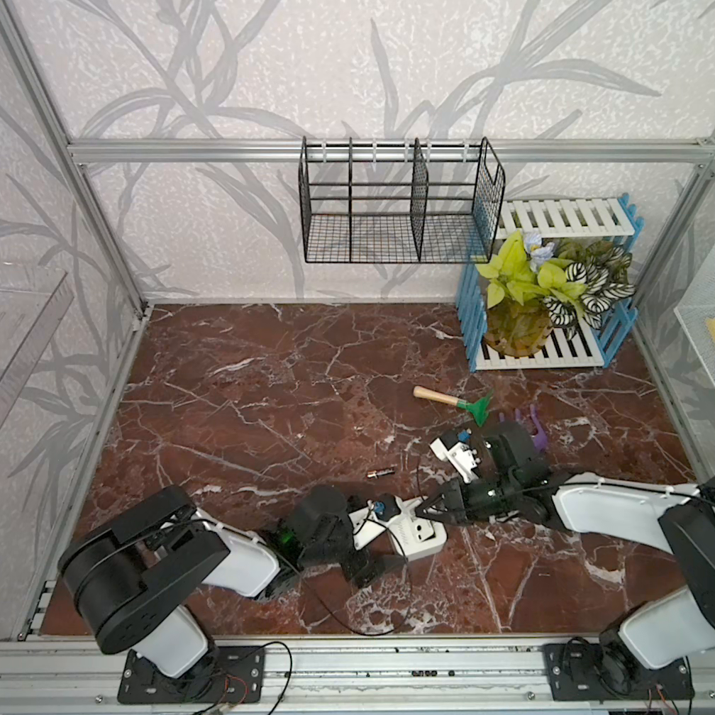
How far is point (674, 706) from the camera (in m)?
0.718
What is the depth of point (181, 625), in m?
0.571
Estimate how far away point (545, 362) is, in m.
1.105
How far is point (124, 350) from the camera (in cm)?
120.5
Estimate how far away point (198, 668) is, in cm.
64.7
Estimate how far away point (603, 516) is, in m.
0.593
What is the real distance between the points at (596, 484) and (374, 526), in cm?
30.5
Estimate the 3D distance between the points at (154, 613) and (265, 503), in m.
0.466
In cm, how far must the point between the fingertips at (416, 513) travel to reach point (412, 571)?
9.4
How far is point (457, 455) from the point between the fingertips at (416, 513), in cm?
11.7
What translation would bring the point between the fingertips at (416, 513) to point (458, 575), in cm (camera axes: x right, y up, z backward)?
6.7, -9.8, 0.7
